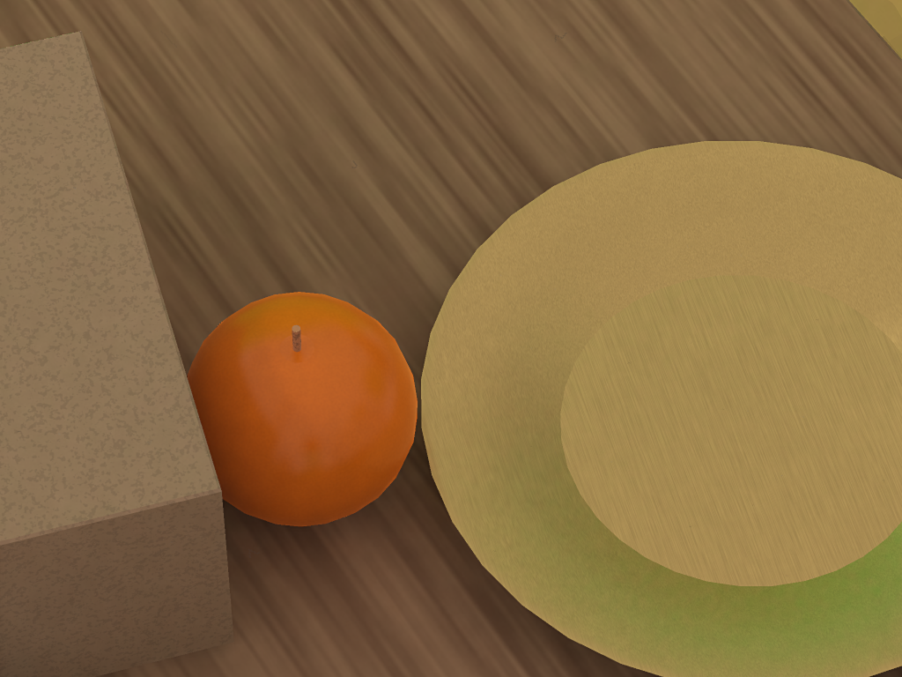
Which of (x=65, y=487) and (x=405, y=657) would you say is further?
(x=405, y=657)

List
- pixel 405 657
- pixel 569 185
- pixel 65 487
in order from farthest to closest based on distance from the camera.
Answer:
pixel 569 185
pixel 405 657
pixel 65 487

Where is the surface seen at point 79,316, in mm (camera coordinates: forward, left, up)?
(1042, 106, 6)

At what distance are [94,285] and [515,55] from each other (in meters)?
0.22

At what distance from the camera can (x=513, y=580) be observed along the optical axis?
3.519ft

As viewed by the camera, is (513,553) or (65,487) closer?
(65,487)

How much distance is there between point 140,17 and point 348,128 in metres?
0.08

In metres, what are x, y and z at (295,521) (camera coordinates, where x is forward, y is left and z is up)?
(1.076, 0.046, -0.054)

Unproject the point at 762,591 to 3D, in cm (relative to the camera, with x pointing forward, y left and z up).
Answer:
(108.6, -9.3, -7.5)

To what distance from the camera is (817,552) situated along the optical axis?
109.5cm

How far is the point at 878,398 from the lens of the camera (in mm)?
1126

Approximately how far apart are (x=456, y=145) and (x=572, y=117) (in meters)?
0.04

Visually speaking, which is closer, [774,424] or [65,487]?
[65,487]

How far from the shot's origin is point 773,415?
3.681 feet

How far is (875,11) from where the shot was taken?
2.27 m

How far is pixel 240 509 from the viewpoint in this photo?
1080 millimetres

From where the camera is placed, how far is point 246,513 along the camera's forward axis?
1.08m

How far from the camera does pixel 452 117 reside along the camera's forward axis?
3.909 ft

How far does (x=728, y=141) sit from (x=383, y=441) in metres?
0.17

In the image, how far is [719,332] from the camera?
3.738 feet

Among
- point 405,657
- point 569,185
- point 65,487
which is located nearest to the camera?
point 65,487

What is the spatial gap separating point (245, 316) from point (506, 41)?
0.594 ft

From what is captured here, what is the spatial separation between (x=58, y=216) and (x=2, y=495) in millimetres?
96
